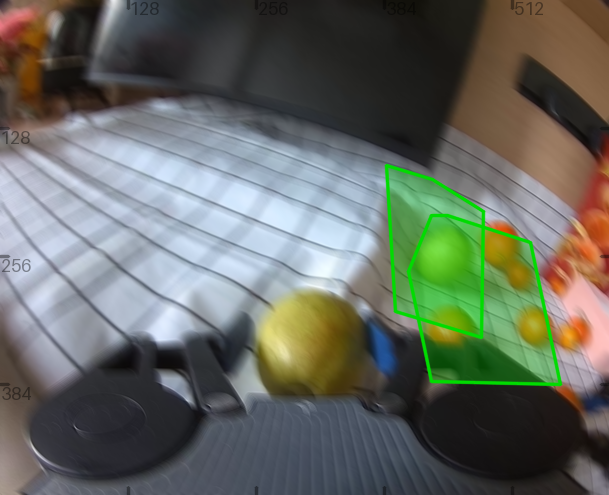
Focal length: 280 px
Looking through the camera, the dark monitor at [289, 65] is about 354mm away.
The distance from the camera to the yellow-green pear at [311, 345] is 107mm.
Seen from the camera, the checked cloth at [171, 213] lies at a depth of 257mm.
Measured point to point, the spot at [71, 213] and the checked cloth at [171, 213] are 112mm apart.
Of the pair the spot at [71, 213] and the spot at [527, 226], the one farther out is the spot at [527, 226].
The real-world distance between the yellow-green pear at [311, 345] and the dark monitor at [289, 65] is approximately 397mm.
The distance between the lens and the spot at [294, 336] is 109mm.
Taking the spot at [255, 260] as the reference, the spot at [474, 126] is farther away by 202mm.
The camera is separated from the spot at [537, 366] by 224mm.
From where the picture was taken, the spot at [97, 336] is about 134mm away.
